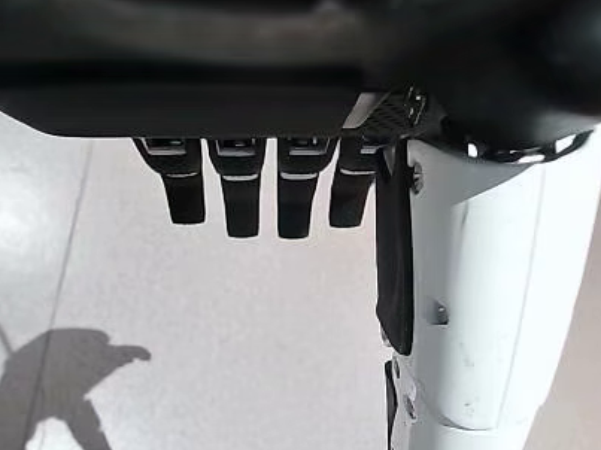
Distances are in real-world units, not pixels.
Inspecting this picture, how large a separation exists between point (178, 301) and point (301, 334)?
0.163 meters

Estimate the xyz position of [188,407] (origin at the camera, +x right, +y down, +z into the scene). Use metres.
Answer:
(-0.124, 0.202, 0.517)

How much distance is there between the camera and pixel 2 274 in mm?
503

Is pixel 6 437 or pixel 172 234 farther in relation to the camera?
pixel 172 234

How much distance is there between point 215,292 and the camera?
0.595 metres

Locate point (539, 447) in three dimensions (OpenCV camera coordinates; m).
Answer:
(0.330, 0.310, 0.671)

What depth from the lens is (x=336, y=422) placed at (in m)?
0.577

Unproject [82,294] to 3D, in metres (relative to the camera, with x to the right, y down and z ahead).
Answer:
(-0.245, 0.078, 0.528)

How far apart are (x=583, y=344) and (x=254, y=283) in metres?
0.561

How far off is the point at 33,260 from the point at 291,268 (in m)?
0.313

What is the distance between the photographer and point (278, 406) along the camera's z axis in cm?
55.9

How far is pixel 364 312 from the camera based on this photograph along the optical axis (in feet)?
2.193

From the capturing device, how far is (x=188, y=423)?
508 mm

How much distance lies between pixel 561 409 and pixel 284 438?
0.440 meters

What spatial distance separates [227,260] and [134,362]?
17.4 cm

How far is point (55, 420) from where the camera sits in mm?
458

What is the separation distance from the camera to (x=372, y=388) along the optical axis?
24.38 inches

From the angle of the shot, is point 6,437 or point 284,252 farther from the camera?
point 284,252

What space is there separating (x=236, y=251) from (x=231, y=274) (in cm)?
3.5

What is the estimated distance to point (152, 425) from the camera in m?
0.493
